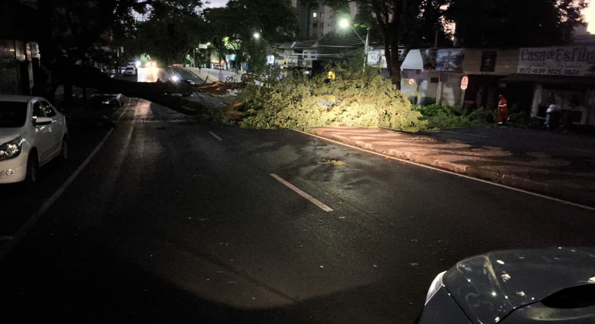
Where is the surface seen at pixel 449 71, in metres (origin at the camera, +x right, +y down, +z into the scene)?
(10.05, -5.96, 29.41)

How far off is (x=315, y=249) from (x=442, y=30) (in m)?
35.7

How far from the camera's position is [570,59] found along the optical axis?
67.4ft

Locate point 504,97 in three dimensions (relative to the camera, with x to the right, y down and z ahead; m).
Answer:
(11.90, -3.68, 25.56)

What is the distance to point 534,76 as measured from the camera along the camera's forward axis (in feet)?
74.0

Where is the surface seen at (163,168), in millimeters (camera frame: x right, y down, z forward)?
(-3195, 153, 10617)

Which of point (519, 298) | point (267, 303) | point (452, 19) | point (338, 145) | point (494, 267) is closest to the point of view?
point (519, 298)

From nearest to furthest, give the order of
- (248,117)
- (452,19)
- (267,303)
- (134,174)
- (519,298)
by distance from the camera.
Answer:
(519,298) → (267,303) → (134,174) → (248,117) → (452,19)

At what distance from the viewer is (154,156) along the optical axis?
12.2 m

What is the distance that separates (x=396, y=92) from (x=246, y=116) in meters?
6.85

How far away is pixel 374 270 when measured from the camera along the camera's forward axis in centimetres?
512

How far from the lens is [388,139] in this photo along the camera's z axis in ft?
50.9

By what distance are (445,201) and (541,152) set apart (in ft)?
24.7

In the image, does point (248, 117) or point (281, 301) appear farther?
point (248, 117)

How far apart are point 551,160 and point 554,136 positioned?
843 cm

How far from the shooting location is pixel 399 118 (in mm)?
19344

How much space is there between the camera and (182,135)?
16734 mm

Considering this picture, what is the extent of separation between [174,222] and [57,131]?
17.6ft

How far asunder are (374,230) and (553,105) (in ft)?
65.4

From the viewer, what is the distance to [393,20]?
27.2m

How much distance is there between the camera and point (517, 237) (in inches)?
246

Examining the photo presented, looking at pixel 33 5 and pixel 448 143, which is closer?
pixel 448 143

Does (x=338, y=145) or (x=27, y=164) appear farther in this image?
(x=338, y=145)
